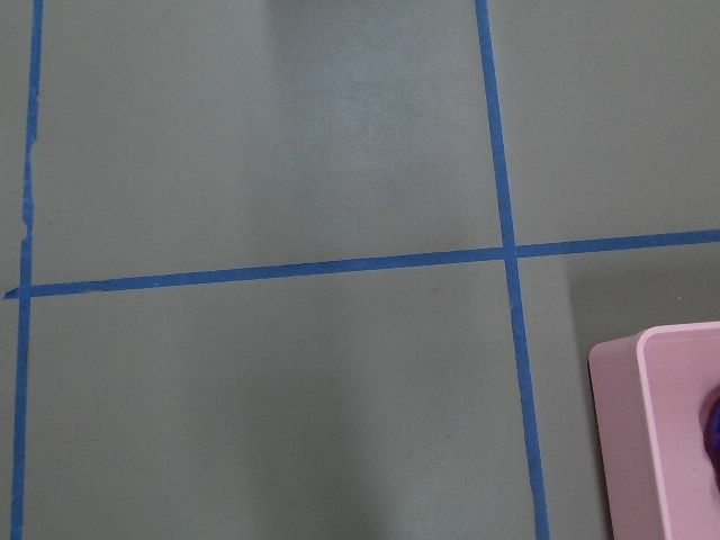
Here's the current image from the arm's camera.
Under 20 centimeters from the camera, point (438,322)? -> no
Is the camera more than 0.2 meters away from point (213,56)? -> yes
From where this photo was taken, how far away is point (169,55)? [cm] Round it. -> 46
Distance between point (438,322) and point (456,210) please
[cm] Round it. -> 9
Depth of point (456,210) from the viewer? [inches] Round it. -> 17
